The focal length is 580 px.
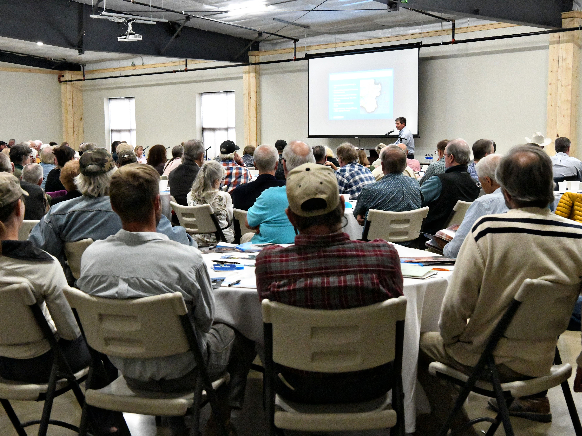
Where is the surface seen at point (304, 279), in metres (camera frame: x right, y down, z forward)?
(0.04, 0.19, 1.82)

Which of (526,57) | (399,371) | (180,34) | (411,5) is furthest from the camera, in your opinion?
(180,34)

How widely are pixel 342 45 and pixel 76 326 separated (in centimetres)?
1149

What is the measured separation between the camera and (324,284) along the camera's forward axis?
70.9 inches

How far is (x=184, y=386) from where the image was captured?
201 centimetres

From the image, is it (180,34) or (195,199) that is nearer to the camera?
(195,199)

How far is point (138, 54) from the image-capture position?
11827 millimetres

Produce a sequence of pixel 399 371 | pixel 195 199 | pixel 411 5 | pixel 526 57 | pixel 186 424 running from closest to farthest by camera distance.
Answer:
pixel 399 371 → pixel 186 424 → pixel 195 199 → pixel 411 5 → pixel 526 57

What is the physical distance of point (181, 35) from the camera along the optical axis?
40.7 ft

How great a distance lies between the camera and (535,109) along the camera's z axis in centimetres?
1028

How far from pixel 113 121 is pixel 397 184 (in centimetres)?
1530

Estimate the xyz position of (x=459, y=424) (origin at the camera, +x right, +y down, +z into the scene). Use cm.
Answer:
(76, 93, 262)

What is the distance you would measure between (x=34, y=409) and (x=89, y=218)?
0.97 meters

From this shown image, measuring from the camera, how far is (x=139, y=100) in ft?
55.2

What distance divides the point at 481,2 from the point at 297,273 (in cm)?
823

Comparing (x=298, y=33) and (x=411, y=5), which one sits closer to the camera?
(x=411, y=5)

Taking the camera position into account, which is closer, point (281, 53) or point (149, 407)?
point (149, 407)

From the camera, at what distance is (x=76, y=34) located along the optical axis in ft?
33.8

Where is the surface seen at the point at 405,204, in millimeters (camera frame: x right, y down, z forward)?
(828, -98, 4207)

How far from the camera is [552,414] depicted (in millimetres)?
2749

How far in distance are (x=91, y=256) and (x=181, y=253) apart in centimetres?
32

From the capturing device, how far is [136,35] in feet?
30.8

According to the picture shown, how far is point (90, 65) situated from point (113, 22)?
747cm
